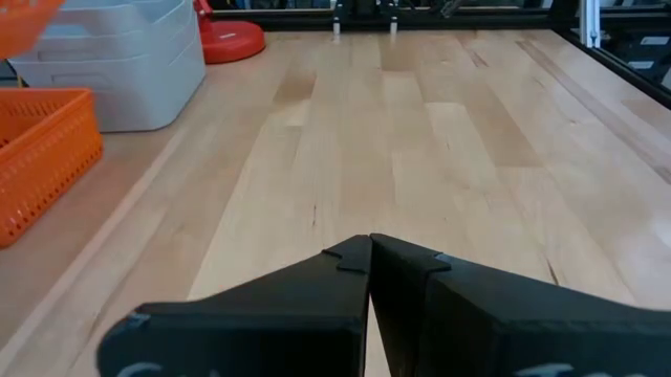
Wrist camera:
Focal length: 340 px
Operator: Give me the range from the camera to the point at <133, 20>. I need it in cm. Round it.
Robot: Estimated at 32 centimeters.
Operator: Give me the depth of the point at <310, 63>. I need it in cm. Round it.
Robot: 54 centimeters or so.
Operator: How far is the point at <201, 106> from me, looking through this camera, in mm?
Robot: 428 millimeters, roughly.
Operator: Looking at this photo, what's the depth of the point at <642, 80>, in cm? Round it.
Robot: That's 46 centimeters.
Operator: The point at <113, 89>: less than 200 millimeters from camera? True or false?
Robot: False.
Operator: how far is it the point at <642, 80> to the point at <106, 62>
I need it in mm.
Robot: About 652 millimeters, straight-line.
